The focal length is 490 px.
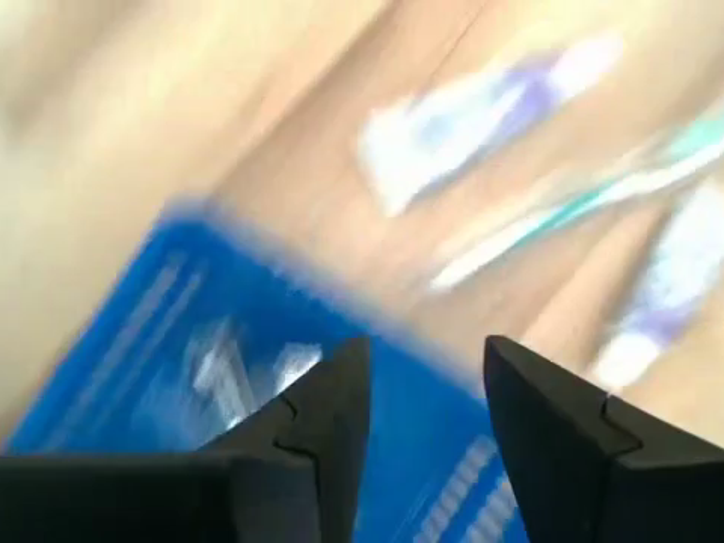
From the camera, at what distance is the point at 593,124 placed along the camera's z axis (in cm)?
21.5

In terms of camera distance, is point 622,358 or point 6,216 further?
point 622,358

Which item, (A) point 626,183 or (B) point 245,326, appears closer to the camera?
(B) point 245,326

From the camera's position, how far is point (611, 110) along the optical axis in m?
0.216

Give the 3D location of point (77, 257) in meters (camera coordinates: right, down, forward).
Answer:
(-0.106, -0.005, 0.187)

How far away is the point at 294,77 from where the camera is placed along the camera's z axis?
0.196 meters

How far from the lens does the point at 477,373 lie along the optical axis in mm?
211

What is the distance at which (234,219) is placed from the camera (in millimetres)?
194

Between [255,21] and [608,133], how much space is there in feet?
0.522

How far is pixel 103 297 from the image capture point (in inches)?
7.42

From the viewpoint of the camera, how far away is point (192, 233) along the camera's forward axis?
0.192 meters

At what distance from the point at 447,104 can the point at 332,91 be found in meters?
0.048

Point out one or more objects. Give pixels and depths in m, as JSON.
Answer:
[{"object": "tray", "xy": [125, 376], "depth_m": 0.190}]

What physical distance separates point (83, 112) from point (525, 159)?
17.7 centimetres

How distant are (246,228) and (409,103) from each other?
3.31 inches

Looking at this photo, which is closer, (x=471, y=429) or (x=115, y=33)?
(x=115, y=33)

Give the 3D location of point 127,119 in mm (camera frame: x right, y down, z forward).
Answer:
(-88, -57, 187)

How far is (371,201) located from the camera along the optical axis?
202mm
